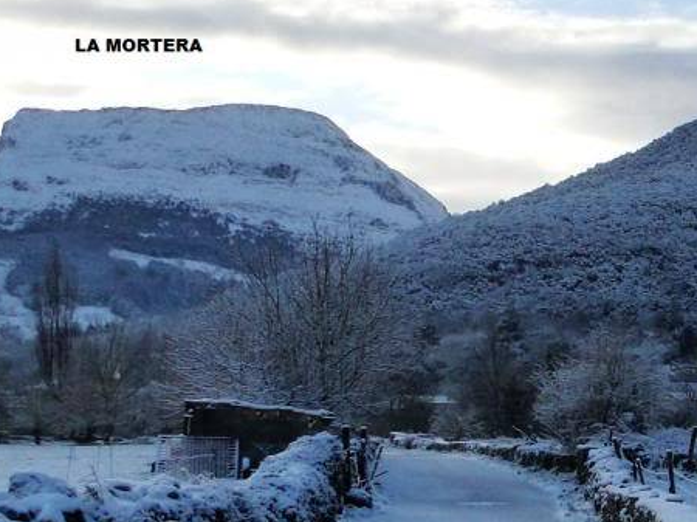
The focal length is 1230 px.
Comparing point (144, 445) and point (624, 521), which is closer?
point (624, 521)

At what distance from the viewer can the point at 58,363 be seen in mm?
66202

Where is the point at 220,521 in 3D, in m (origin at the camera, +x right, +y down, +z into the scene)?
(-1.15, 2.35, 11.17)

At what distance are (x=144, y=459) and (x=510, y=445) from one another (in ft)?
60.3

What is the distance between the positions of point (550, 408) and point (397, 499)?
1908 cm

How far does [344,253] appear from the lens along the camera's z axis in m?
42.5

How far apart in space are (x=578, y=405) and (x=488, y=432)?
72.3 ft

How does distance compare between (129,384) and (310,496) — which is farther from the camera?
(129,384)

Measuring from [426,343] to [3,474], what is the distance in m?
50.0

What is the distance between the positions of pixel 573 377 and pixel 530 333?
2971 centimetres

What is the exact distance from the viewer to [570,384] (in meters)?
44.4

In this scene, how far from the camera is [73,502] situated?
862 centimetres

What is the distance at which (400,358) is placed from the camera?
41169 mm

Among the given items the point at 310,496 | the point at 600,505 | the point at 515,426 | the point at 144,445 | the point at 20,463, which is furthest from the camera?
the point at 515,426

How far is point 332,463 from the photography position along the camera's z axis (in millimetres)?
21163

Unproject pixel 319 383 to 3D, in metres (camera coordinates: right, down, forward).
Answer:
(-0.84, 3.64, 36.67)

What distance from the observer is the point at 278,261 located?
40.4 metres

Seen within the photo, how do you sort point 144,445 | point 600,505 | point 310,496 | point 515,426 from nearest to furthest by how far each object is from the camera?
1. point 310,496
2. point 600,505
3. point 144,445
4. point 515,426

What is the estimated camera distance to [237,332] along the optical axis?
38.7 meters

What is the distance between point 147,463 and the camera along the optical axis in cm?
3237

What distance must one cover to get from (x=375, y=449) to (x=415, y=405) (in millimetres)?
45325

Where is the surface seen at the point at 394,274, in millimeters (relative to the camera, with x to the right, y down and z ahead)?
(1666, 513, 44753)

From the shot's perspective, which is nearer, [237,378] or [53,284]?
[237,378]
